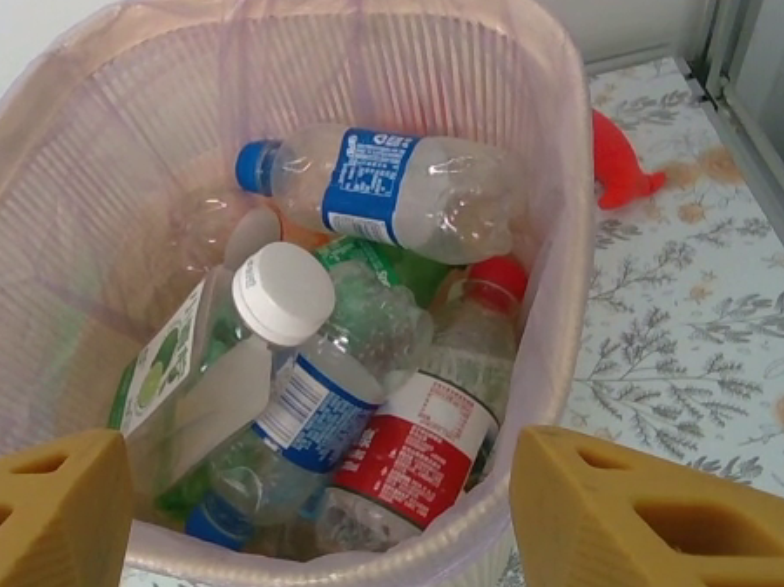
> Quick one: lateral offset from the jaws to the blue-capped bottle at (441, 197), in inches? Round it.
2 in to the right
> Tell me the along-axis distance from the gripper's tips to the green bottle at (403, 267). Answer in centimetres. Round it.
about 23 cm
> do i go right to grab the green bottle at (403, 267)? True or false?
true
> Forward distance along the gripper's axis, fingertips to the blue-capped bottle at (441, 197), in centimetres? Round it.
about 22 cm
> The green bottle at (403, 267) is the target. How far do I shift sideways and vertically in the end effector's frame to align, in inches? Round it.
2 in to the right; 4 in down
